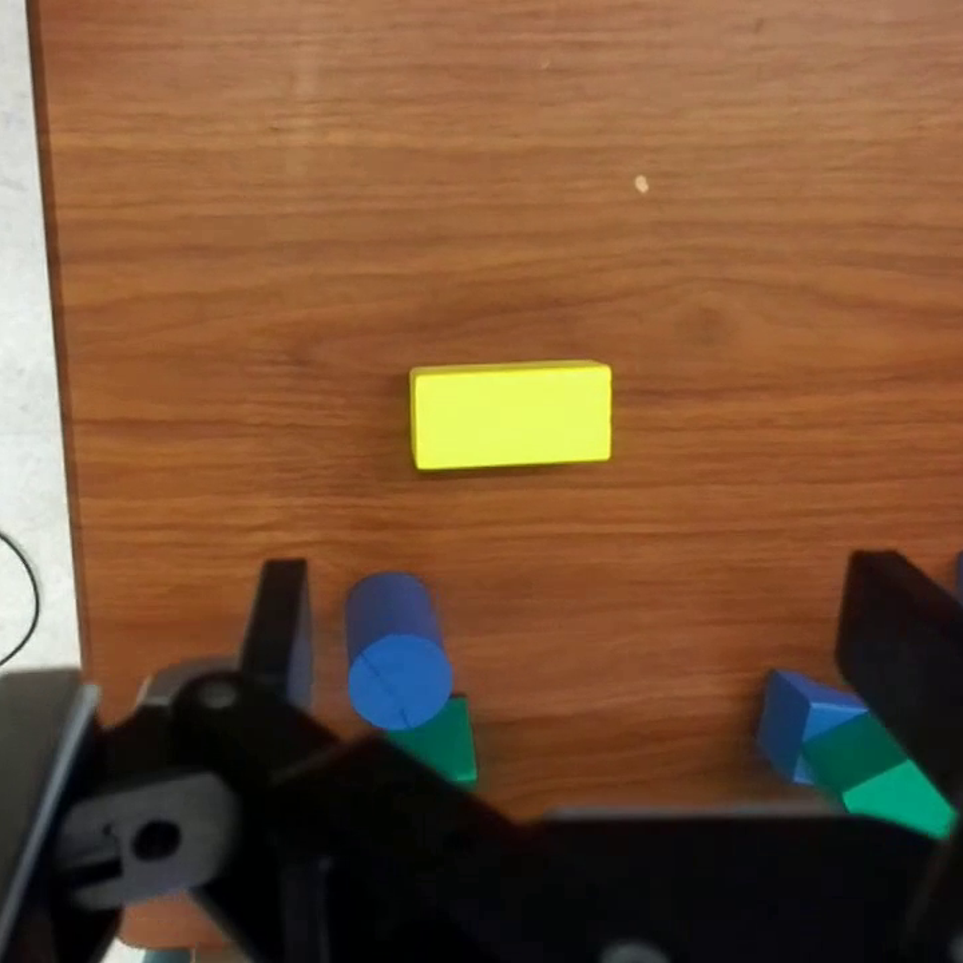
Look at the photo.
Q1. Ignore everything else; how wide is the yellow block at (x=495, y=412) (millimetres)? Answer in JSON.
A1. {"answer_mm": 31}

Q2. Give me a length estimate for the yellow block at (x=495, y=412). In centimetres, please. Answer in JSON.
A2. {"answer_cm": 6.1}

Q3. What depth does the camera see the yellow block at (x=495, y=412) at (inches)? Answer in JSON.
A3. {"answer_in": 11.9}

